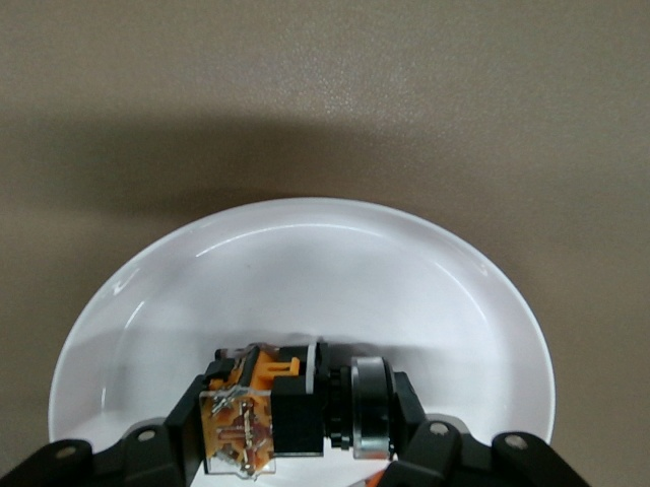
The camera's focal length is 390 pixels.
range to the point at (200, 337) - 15 centimetres
measured depth of the point at (374, 301) - 15 centimetres
est. distance the point at (374, 301) to the point at (200, 337) - 7 centimetres
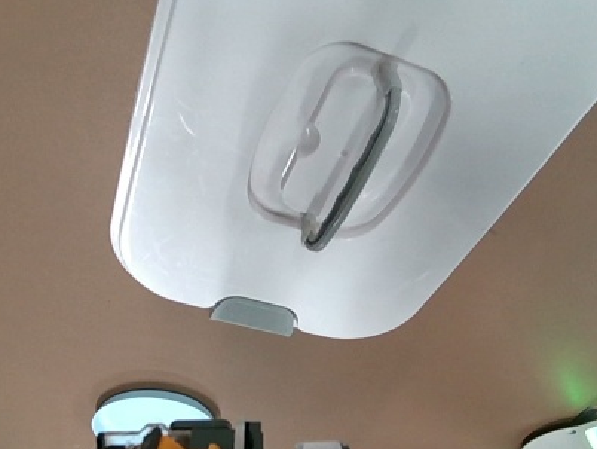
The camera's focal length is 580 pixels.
range to the point at (37, 210) - 55 centimetres
measured depth of the point at (180, 170) - 34 centimetres
est. distance the point at (480, 329) to the point at (37, 210) - 52 centimetres
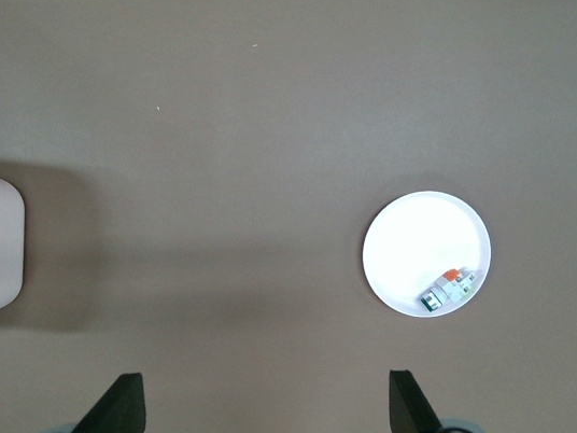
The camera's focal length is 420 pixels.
range to the point at (408, 285) - 62 centimetres
measured depth of the point at (317, 87) - 60 centimetres
est. distance the point at (317, 87) to the point at (37, 319) - 56 centimetres
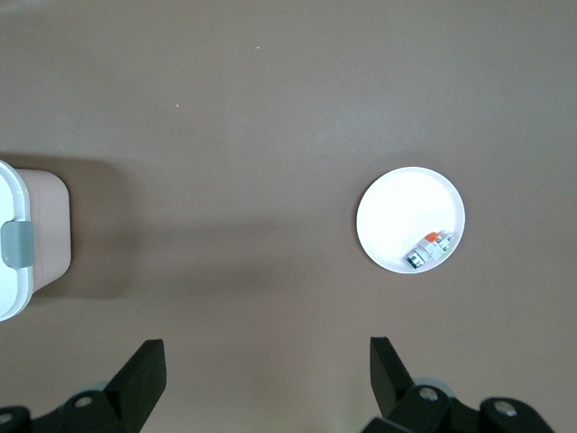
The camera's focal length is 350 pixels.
range to the point at (297, 112) - 59 centimetres
measured depth of the point at (361, 322) - 64 centimetres
est. distance the point at (297, 112) to the point at (20, 299) - 50 centimetres
